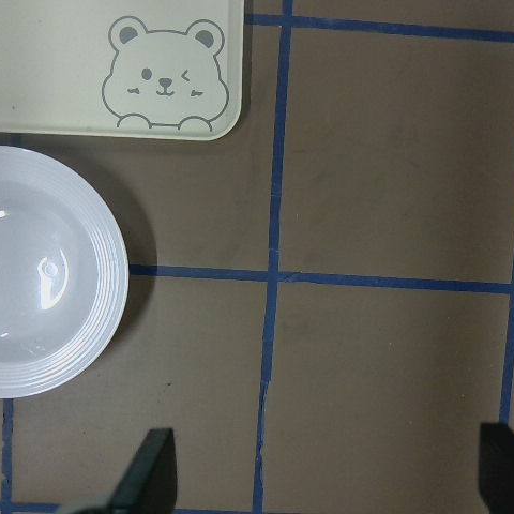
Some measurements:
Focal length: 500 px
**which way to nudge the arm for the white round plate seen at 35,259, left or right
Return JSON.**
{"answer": "left"}

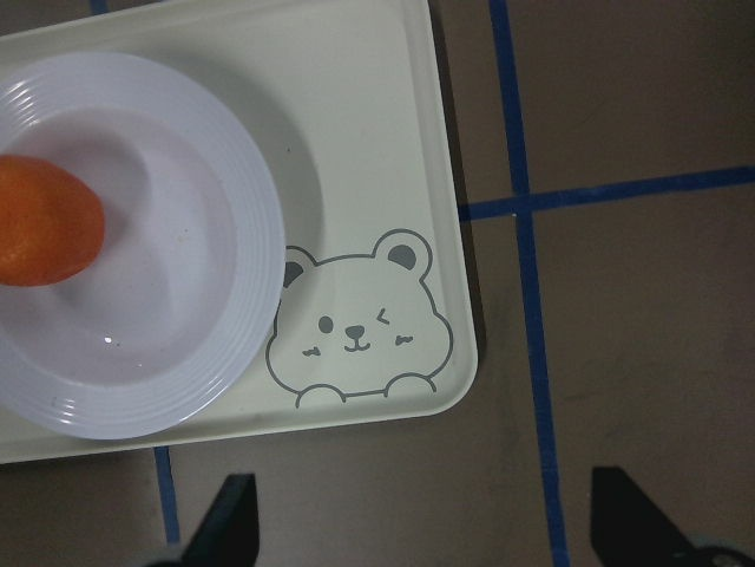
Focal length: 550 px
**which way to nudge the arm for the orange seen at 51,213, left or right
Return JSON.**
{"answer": "left"}

